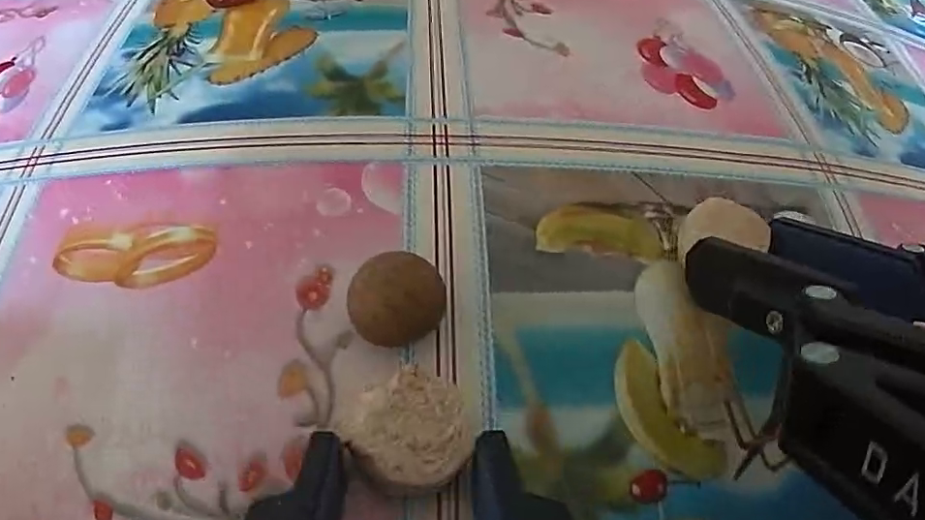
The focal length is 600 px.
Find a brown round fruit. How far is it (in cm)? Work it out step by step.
Location: (396, 299)
Endpoints: (350, 320), (440, 276)
Span in pixels = sqrt((440 - 350)**2 + (320 - 276)**2) = 100 px
True span ~ 2.2 cm
Distance = focal length * true span / span in pixels = 600 * 2.2 / 100 = 13.2 cm
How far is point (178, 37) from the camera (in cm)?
21.8
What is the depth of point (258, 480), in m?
0.125
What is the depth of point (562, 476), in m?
0.125
